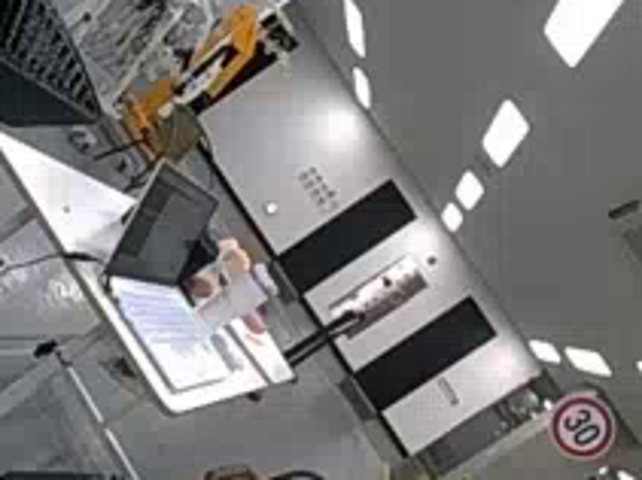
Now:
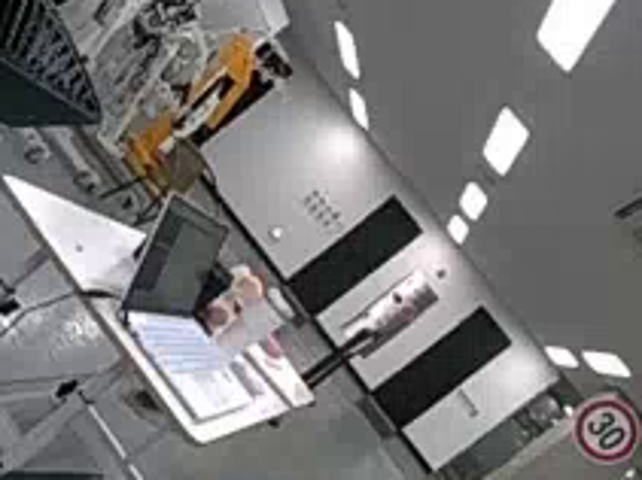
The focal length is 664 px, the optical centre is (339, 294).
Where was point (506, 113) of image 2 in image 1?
[508, 106]
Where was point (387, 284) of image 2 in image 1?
[378, 267]
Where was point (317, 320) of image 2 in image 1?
[305, 298]
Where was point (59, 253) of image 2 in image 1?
[45, 214]
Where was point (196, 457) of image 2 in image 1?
[171, 425]
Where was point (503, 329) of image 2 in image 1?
[489, 320]
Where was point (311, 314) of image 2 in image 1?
[300, 291]
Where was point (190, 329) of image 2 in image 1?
[173, 299]
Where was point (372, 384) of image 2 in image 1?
[355, 365]
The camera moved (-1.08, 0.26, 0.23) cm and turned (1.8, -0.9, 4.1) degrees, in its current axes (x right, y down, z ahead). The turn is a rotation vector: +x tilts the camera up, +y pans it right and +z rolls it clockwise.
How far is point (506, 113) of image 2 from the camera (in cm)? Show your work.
Match in image 1: (508, 106)
Lens distortion: small
Corrected for the turn = (508, 106) rotated by (-1.8, 0.9, -4.1) degrees = (505, 116)
Shift in y = 116 - 113 = 3 px, too small to triangulate
Estimated depth ≈ 495.0 cm
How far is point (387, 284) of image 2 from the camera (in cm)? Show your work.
Match in image 1: (378, 267)
Lens distortion: small
Corrected for the turn = (378, 267) rotated by (-1.8, 0.9, -4.1) degrees = (387, 285)
Shift in y = 285 - 284 = 1 px, too small to triangulate
Estimated depth ≈ 920.9 cm
